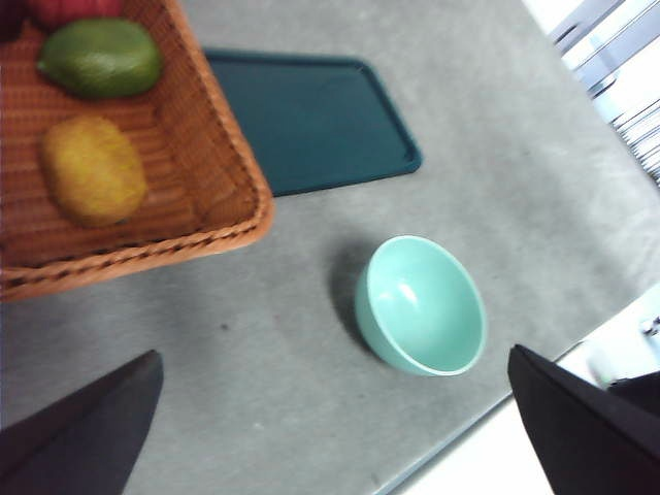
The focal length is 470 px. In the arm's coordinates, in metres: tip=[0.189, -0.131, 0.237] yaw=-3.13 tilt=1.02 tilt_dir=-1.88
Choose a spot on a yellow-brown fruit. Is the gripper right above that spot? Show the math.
Yellow-brown fruit: at (94, 170)
Going straight down, the gripper lands at: (174, 474)
Gap right in the image ≈ -0.090 m
Gap up in the image ≈ 0.159 m
Image right, in the arm's axes = (cos(yaw), sin(yaw)) = (cos(-3.13), sin(-3.13)) = (-1.000, -0.012)
Image up, in the arm's axes = (-sin(yaw), cos(yaw)) = (0.012, -1.000)
Move = gap right * image right + gap up * image up = -0.090 * (-1.000, -0.012) + 0.159 * (0.012, -1.000) = (0.092, -0.158) m
Goal = tip + move = (0.189, -0.131) + (0.092, -0.158) = (0.281, -0.289) m
Distance to move = sqrt(0.092^2 + (-0.158)^2) = 0.183 m
Lined up (within 0.02 m)? 0.183 >= 0.02, so no
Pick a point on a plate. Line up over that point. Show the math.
Plate: at (305, 119)
Going straight down, the gripper lands at: (174, 474)
Gap right in the image ≈ 0.066 m
Gap up in the image ≈ 0.335 m
Image right, in the arm's axes = (cos(yaw), sin(yaw)) = (cos(-3.13), sin(-3.13)) = (-1.000, -0.012)
Image up, in the arm's axes = (-sin(yaw), cos(yaw)) = (0.012, -1.000)
Move = gap right * image right + gap up * image up = 0.066 * (-1.000, -0.012) + 0.335 * (0.012, -1.000) = (-0.062, -0.336) m
Goal = tip + move = (0.189, -0.131) + (-0.062, -0.336) = (0.127, -0.467) m
Distance to move = sqrt((-0.062)^2 + (-0.336)^2) = 0.342 m
Already lined up (within 0.02 m)? 0.342 >= 0.02, so no
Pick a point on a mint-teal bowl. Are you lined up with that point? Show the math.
Mint-teal bowl: at (424, 305)
Going straight down, the gripper lands at: (174, 474)
Gap right in the image ≈ 0.197 m
Gap up in the image ≈ 0.154 m
Image right, in the arm's axes = (cos(yaw), sin(yaw)) = (cos(-3.13), sin(-3.13)) = (-1.000, -0.012)
Image up, in the arm's axes = (-sin(yaw), cos(yaw)) = (0.012, -1.000)
Move = gap right * image right + gap up * image up = 0.197 * (-1.000, -0.012) + 0.154 * (0.012, -1.000) = (-0.195, -0.156) m
Goal = tip + move = (0.189, -0.131) + (-0.195, -0.156) = (-0.006, -0.287) m
Distance to move = sqrt((-0.195)^2 + (-0.156)^2) = 0.250 m
Lined up (within 0.02 m)? 0.250 >= 0.02, so no
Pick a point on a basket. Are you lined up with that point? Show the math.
Basket: at (231, 155)
Going straight down, the gripper lands at: (174, 474)
Gap right in the image ≈ -0.011 m (measured in the arm's xy plane; from this camera angle, the point appears right of the landing spot)
Gap up in the image ≈ 0.202 m
Image right, in the arm's axes = (cos(yaw), sin(yaw)) = (cos(-3.13), sin(-3.13)) = (-1.000, -0.012)
Image up, in the arm's axes = (-sin(yaw), cos(yaw)) = (0.012, -1.000)
Move = gap right * image right + gap up * image up = -0.011 * (-1.000, -0.012) + 0.202 * (0.012, -1.000) = (0.013, -0.202) m
Goal = tip + move = (0.189, -0.131) + (0.013, -0.202) = (0.202, -0.333) m
Distance to move = sqrt(0.013^2 + (-0.202)^2) = 0.202 m
Lined up (within 0.02 m)? 0.202 >= 0.02, so no
